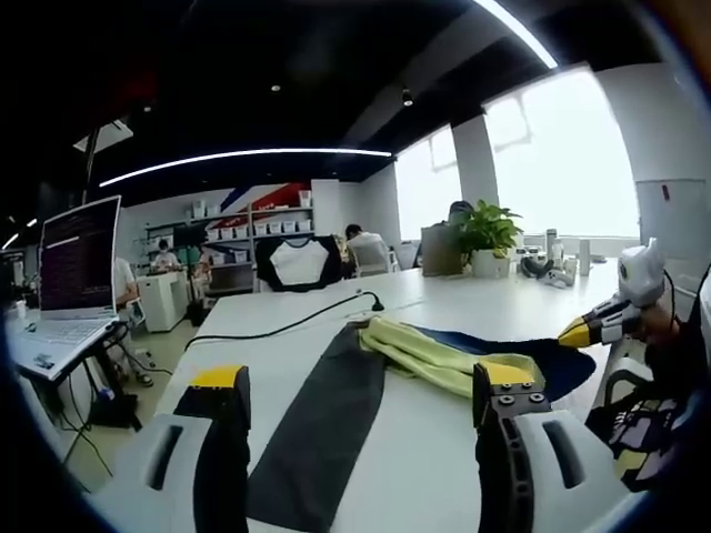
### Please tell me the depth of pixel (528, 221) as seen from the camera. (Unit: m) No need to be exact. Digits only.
2.18

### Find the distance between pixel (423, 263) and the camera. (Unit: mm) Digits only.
1171

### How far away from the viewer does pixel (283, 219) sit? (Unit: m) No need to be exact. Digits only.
4.95

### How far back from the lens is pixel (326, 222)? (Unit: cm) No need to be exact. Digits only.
532

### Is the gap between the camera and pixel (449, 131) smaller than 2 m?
no

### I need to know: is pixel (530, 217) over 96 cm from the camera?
yes

